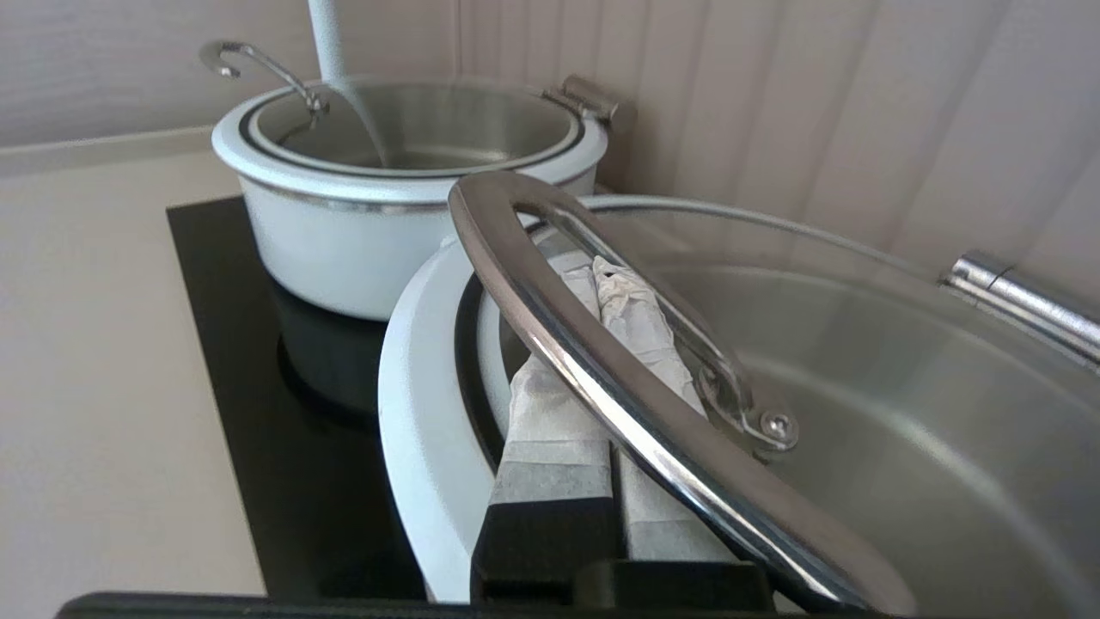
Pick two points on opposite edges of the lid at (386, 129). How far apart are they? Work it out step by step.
True size ≈ 28.0 cm
Endpoints: (247, 129), (579, 129)
Apparent size = 579 - 247 = 332 px
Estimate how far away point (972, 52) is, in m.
0.339
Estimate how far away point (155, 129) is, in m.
0.735
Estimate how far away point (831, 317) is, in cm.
35.6
